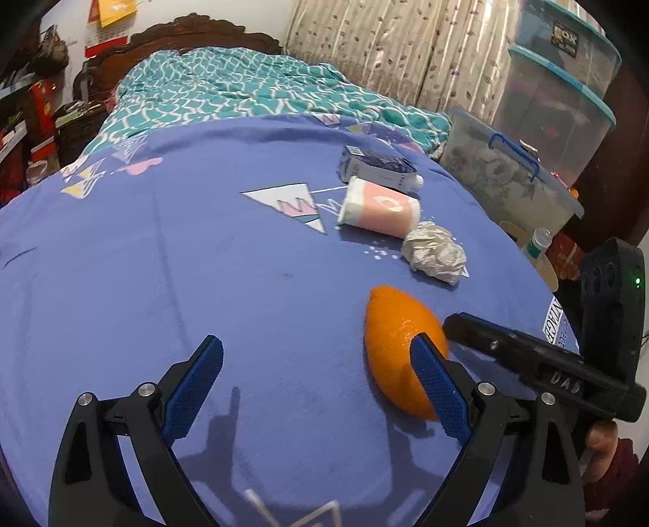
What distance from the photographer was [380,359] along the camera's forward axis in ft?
0.479

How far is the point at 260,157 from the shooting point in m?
0.358

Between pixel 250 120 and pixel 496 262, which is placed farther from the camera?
pixel 250 120

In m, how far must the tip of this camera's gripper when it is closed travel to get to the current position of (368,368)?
0.064

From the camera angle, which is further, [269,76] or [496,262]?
[269,76]

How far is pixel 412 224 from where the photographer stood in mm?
247

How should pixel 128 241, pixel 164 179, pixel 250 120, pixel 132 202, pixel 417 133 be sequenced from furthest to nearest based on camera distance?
pixel 417 133 > pixel 250 120 > pixel 164 179 > pixel 132 202 > pixel 128 241

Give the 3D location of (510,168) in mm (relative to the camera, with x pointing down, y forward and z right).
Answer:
(-264, 450, 492)

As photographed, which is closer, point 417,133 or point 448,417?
point 448,417

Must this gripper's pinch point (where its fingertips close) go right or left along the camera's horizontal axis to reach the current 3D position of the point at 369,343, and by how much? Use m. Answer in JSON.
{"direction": "right", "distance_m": 0.035}

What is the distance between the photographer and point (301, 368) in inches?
6.26

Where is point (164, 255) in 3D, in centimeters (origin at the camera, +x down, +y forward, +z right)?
(-1.5, 19.4, -13.8)

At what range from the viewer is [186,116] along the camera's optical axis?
56.4cm

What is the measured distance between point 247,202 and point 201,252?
0.092 meters

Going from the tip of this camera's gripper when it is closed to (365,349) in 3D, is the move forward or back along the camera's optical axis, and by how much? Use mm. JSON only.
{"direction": "forward", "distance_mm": 48}

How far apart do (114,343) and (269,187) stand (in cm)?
24.9

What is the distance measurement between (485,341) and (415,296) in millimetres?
101

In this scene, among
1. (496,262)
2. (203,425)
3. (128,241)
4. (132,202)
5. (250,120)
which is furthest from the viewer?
(250,120)

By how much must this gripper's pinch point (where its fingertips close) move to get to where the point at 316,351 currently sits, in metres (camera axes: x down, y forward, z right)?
(0.021, 0.039, -0.001)

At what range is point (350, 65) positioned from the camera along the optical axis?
129.6 cm

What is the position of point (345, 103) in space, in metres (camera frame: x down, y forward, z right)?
(-0.711, 0.868, 0.116)

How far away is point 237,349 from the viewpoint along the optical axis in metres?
0.157

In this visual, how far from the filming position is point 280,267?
0.215 metres

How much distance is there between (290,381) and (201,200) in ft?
0.725

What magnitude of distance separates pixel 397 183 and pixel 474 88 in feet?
3.757

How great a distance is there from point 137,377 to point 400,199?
29.3 cm

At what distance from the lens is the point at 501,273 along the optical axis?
29.3 centimetres
